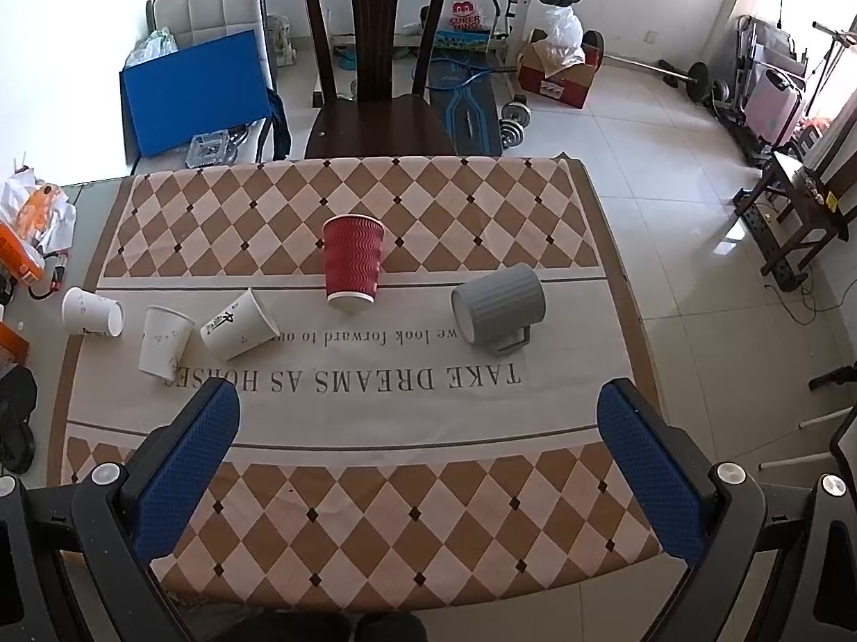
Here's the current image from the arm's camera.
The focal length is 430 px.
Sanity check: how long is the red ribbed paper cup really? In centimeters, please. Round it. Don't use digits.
thirteen centimetres
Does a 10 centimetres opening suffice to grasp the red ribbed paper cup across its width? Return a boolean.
true
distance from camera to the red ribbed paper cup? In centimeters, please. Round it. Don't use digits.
fifty-five centimetres
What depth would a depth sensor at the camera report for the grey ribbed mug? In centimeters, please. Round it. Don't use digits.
fifty-two centimetres
